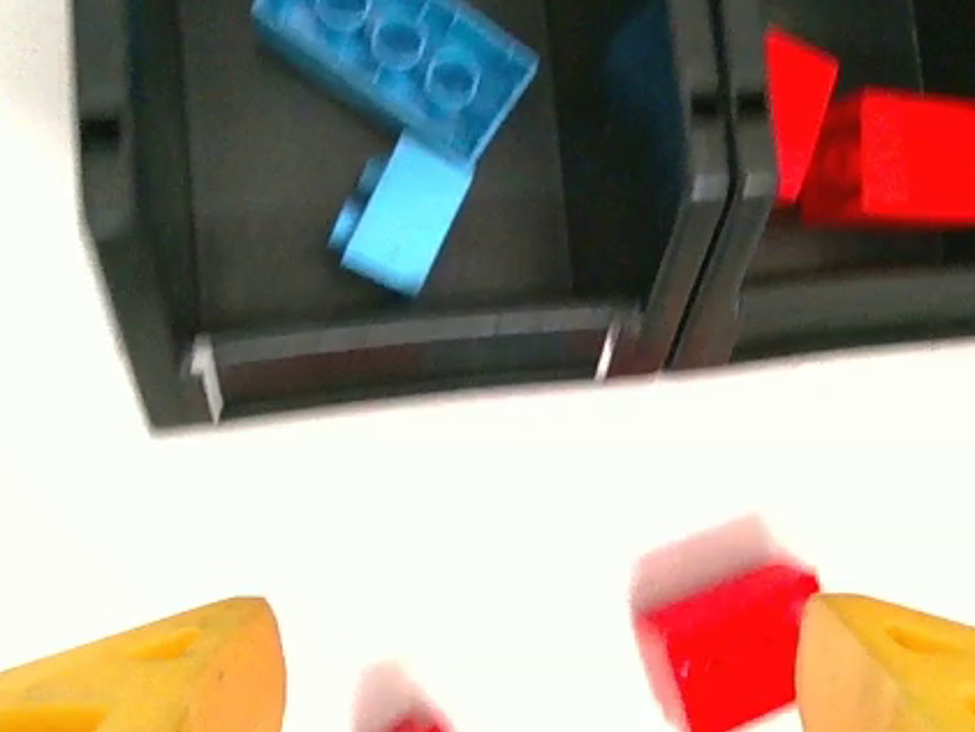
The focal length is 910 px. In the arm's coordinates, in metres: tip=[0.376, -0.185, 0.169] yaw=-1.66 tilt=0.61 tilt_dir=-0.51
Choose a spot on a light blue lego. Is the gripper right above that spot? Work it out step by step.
Light blue lego: pixel (350, 10)
Spot straight below the gripper: (379, 497)
Error right in the image ≈ -0.011 m
Error up in the image ≈ 0.121 m
Image right, in the arm's axes = (cos(yaw), sin(yaw)) = (cos(-1.66), sin(-1.66)) = (-0.089, -0.996)
Image up, in the arm's axes = (-sin(yaw), cos(yaw)) = (0.996, -0.089)
Move = error right * image right + error up * image up = -0.011 * (-0.089, -0.996) + 0.121 * (0.996, -0.089) = (0.121, 0.000) m
Goal = tip + move = (0.376, -0.185) + (0.121, 0.000) = (0.497, -0.185) m
Distance to move = sqrt(0.121^2 + 0.000^2) = 0.121 m
Lined up (within 0.02 m)? 0.121 >= 0.02, so no
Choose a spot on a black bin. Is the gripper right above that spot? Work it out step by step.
Black bin: pixel (223, 165)
Spot straight below the gripper: (379, 497)
Error right in the image ≈ -0.041 m
Error up in the image ≈ 0.085 m
Image right, in the arm's axes = (cos(yaw), sin(yaw)) = (cos(-1.66), sin(-1.66)) = (-0.089, -0.996)
Image up, in the arm's axes = (-sin(yaw), cos(yaw)) = (0.996, -0.089)
Move = error right * image right + error up * image up = -0.041 * (-0.089, -0.996) + 0.085 * (0.996, -0.089) = (0.088, 0.033) m
Goal = tip + move = (0.376, -0.185) + (0.088, 0.033) = (0.464, -0.152) m
Distance to move = sqrt(0.088^2 + 0.033^2) = 0.094 m
Lined up (within 0.02 m)? 0.094 >= 0.02, so no
